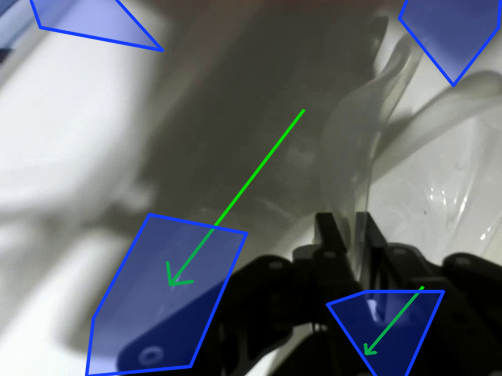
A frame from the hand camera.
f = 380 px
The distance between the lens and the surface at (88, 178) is 14 cm.
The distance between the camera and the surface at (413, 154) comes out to 27 cm.
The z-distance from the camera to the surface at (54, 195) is 14 cm.
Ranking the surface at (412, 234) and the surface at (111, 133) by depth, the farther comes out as the surface at (412, 234).
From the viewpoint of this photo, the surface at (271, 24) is 16 cm away.
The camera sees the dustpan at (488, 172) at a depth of 35 cm.
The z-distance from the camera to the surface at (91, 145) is 14 cm.
